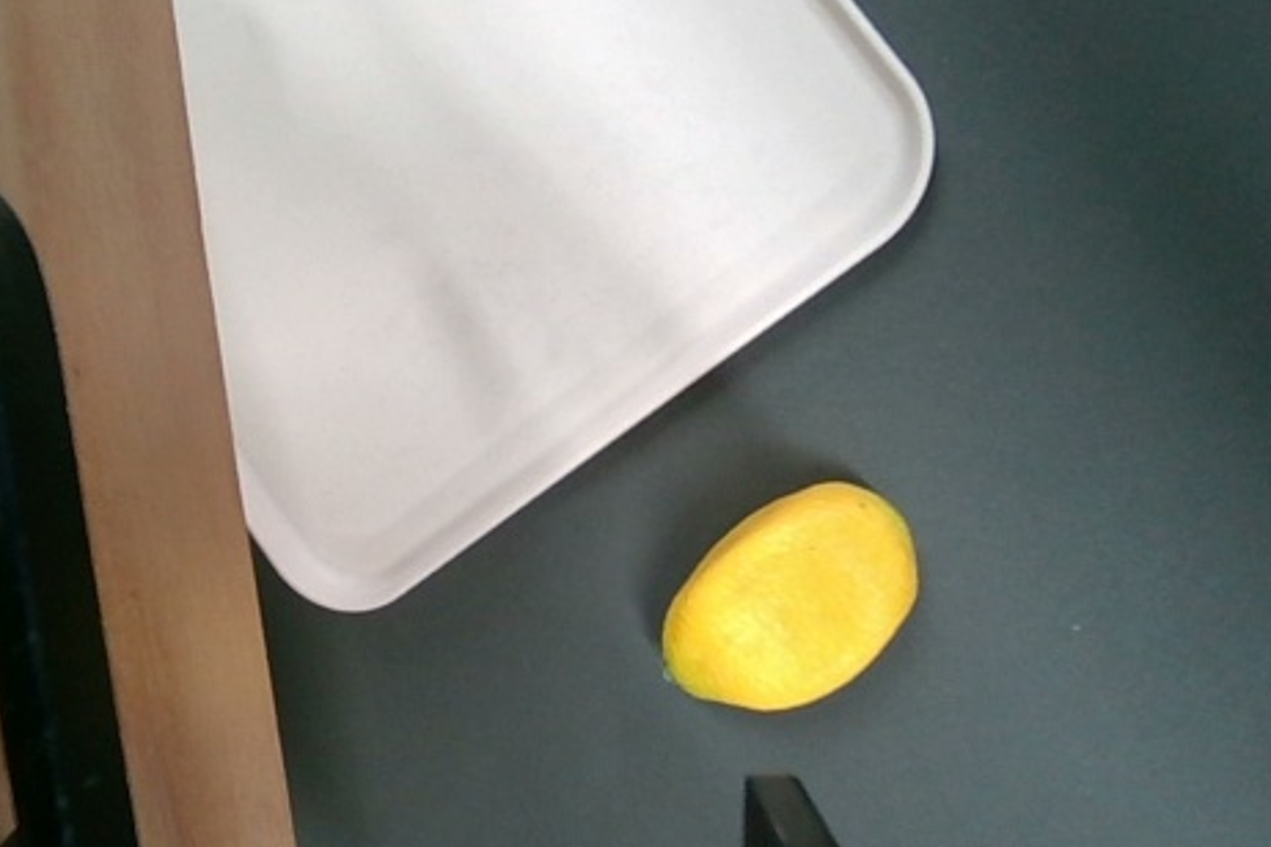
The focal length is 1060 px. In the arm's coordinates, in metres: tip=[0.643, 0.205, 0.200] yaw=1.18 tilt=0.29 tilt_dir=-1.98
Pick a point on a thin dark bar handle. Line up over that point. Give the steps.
Thin dark bar handle: pixel (12, 485)
Where the gripper would land: (647, 508)
Offset right in the picture ≈ -0.025 m
Offset up in the picture ≈ 0.053 m
Picture right, in the arm's axes = (cos(yaw), sin(yaw)) = (cos(1.18), sin(1.18)) = (0.381, 0.925)
Picture up, in the arm's axes = (-sin(yaw), cos(yaw)) = (-0.925, 0.381)
Move = offset right × picture right + offset up × picture up = -0.025 × (0.381, 0.925) + 0.053 × (-0.925, 0.381) = (-0.059, -0.003) m
Goal = tip + move = (0.643, 0.205) + (-0.059, -0.003) = (0.584, 0.202) m
Distance to move = √((-0.059)² + (-0.003)²) = 0.059 m
Lined up already (within 0.02 m)? 0.059 ≥ 0.02, so no
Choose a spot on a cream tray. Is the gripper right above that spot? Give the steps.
Cream tray: pixel (504, 182)
Where the gripper would land: (647, 508)
Offset right in the picture ≈ -0.046 m
Offset up in the picture ≈ 0.110 m
Picture right, in the arm's axes = (cos(yaw), sin(yaw)) = (cos(1.18), sin(1.18)) = (0.381, 0.925)
Picture up, in the arm's axes = (-sin(yaw), cos(yaw)) = (-0.925, 0.381)
Move = offset right × picture right + offset up × picture up = -0.046 × (0.381, 0.925) + 0.110 × (-0.925, 0.381) = (-0.119, -0.001) m
Goal = tip + move = (0.643, 0.205) + (-0.119, -0.001) = (0.524, 0.204) m
Distance to move = √((-0.119)² + (-0.001)²) = 0.119 m
Lined up (within 0.02 m)? 0.119 ≥ 0.02, so no
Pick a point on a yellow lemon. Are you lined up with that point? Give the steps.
Yellow lemon: pixel (793, 598)
Where the gripper would land: (647, 508)
Offset right in the picture ≈ 0.049 m
Offset up in the picture ≈ -0.018 m
Picture right, in the arm's axes = (cos(yaw), sin(yaw)) = (cos(1.18), sin(1.18)) = (0.381, 0.925)
Picture up, in the arm's axes = (-sin(yaw), cos(yaw)) = (-0.925, 0.381)
Move = offset right × picture right + offset up × picture up = 0.049 × (0.381, 0.925) + (-0.018) × (-0.925, 0.381) = (0.035, 0.038) m
Goal = tip + move = (0.643, 0.205) + (0.035, 0.038) = (0.678, 0.243) m
Distance to move = √(0.035² + 0.038²) = 0.052 m
Lined up (within 0.02 m)? 0.052 ≥ 0.02, so no
